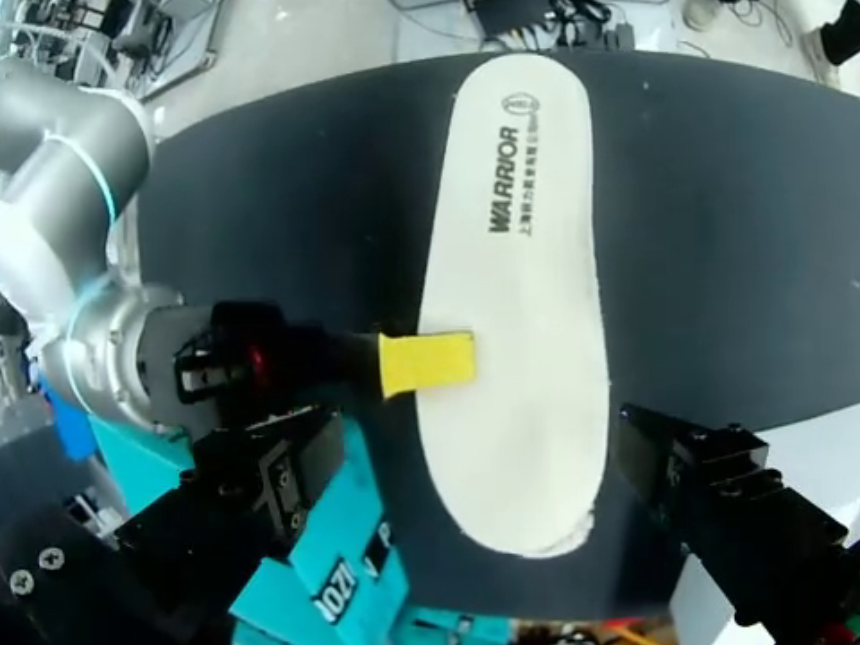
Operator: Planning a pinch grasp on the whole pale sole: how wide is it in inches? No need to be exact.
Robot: Looks like 3 inches.
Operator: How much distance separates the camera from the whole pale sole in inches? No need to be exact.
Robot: 6 inches.
